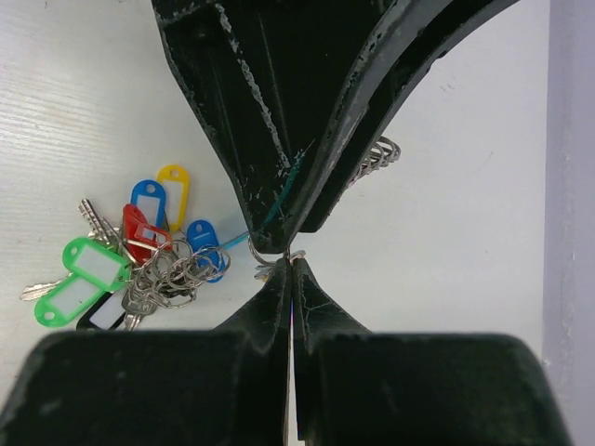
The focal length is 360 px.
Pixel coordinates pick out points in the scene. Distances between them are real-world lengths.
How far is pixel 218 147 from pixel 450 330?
0.397 meters

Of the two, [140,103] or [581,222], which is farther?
[581,222]

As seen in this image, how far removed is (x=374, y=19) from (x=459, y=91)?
16.36 inches

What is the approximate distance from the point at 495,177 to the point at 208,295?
1.328 ft

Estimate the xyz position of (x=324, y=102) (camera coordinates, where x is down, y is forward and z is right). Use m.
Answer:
(-0.033, 0.098, 0.007)

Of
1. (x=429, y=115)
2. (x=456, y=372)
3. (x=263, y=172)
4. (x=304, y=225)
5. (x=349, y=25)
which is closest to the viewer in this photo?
(x=456, y=372)

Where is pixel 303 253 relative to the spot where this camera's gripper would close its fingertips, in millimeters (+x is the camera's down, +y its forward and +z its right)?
(8, 158, 7)

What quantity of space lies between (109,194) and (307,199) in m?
0.181

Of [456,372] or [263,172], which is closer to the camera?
[456,372]

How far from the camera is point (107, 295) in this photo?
9.27 inches

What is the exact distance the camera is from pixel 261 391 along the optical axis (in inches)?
2.07

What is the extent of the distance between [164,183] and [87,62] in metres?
0.090

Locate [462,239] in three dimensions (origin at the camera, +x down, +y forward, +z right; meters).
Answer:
(0.018, 0.437, 0.199)

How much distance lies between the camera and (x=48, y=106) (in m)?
0.222

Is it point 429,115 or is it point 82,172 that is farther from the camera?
point 429,115

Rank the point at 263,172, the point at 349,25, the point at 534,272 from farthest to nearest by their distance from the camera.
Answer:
the point at 534,272 → the point at 263,172 → the point at 349,25

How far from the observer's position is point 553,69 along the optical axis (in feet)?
1.860

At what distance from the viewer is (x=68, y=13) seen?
0.229m

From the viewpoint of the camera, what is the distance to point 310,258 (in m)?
0.321

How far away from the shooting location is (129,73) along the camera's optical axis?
247 millimetres

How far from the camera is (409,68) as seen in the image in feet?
0.368

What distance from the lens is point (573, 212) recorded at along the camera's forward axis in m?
0.538

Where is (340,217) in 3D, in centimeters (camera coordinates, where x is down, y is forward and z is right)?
(-0.6, 34.0, 4.0)

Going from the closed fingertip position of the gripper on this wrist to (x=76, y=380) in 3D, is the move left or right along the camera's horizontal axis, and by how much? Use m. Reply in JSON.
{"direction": "left", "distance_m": 0.017}

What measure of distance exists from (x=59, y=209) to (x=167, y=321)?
102 mm

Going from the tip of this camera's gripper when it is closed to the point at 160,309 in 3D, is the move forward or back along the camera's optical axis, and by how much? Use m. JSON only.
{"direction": "forward", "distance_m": 0.105}

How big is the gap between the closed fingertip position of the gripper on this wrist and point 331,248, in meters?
0.187
